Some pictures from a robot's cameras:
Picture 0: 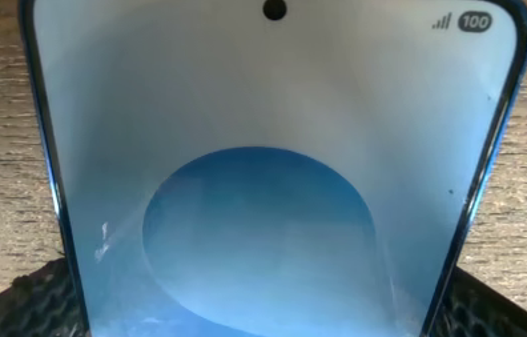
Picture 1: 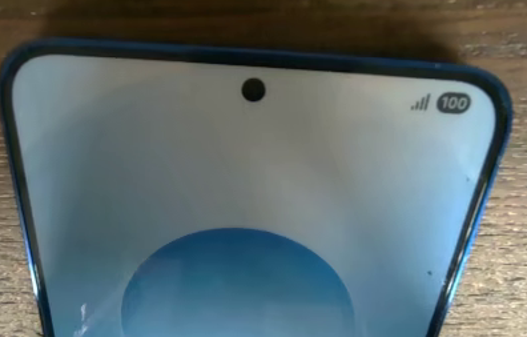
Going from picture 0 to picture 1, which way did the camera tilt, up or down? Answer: up
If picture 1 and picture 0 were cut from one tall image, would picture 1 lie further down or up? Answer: up
